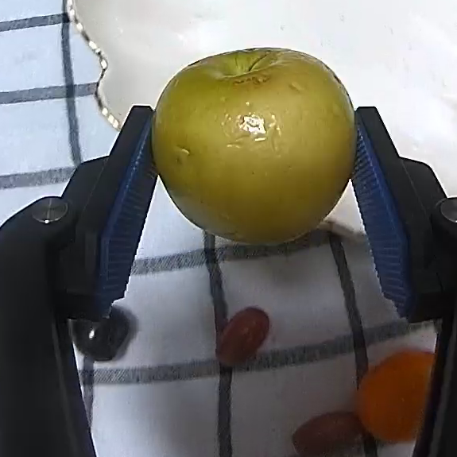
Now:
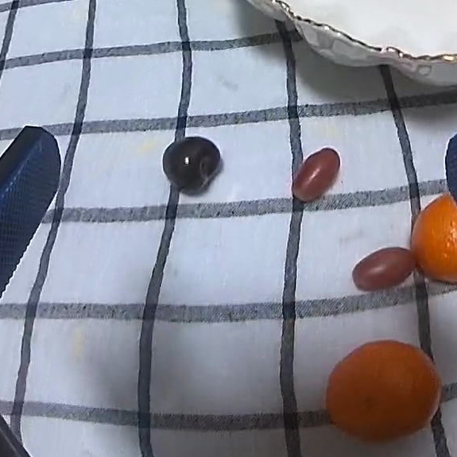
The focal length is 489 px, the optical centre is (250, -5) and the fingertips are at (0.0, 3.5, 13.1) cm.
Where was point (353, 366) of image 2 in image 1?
out of view
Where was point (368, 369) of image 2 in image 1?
out of view
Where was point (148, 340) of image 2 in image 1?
out of view
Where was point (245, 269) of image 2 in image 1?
[175, 436]
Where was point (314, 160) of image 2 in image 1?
[239, 321]
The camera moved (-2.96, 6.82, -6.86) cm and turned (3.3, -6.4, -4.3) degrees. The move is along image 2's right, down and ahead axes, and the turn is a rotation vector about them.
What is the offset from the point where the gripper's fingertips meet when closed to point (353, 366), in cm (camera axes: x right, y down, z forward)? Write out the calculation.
In image 1: out of view, so can't triangulate
Depth ≈ 14.8 cm
Right of the camera ≈ 4.0 cm
Down from the camera ≈ 14.6 cm
From the fingertips = (right, down, depth) - fingertips = (4.0, 14.6, 14.8) - (0.0, 3.5, 13.1) = (4.0, 11.1, 1.7) cm
Would the fingertips close on that exact spot? no
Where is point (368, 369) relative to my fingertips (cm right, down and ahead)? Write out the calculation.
In image 1: out of view, so can't triangulate
Depth ≈ 14.4 cm
Right of the camera ≈ 4.6 cm
Down from the camera ≈ 14.5 cm
From the fingertips = (right, down, depth) - fingertips = (4.6, 14.5, 14.4) - (0.0, 3.5, 13.1) = (4.6, 11.0, 1.3) cm
Would the fingertips close on that exact spot? no
